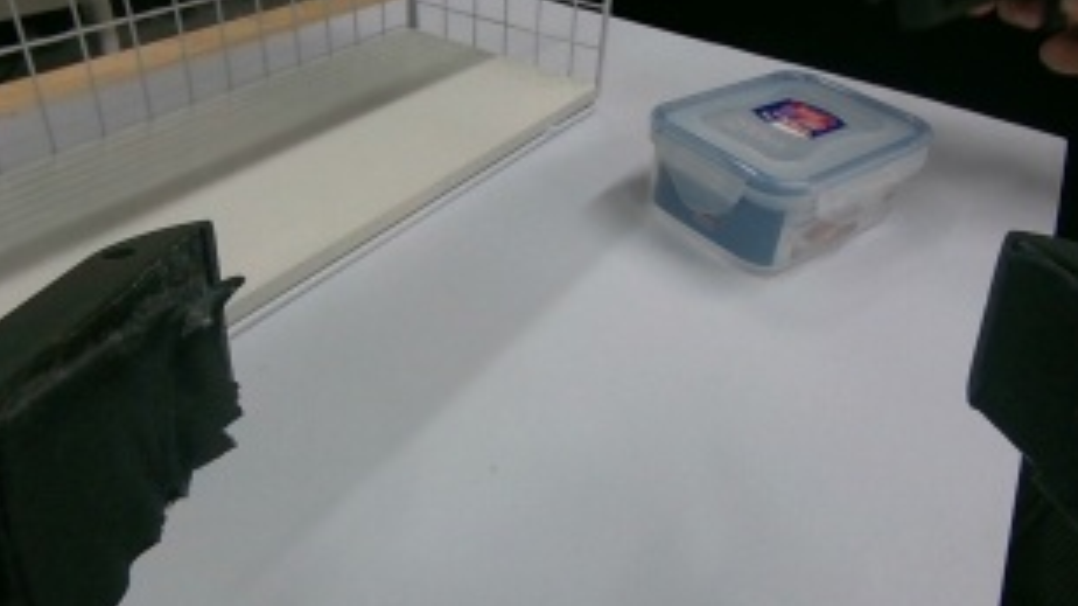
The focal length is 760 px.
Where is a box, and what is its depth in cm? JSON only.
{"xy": [785, 166], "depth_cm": 32.5}
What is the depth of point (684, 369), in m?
0.289
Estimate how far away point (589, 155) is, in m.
0.429
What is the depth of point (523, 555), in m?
0.219
